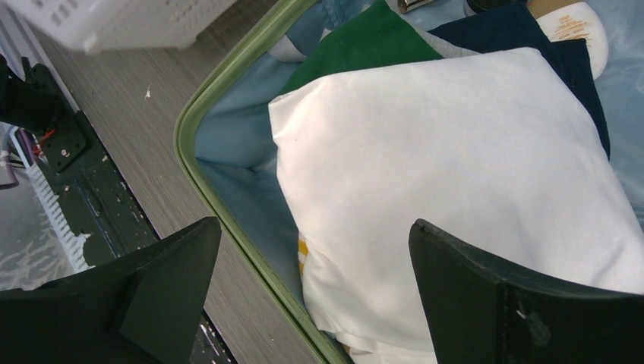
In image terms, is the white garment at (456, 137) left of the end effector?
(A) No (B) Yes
(A) No
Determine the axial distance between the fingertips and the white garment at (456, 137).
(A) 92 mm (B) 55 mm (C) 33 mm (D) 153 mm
(A) 92 mm
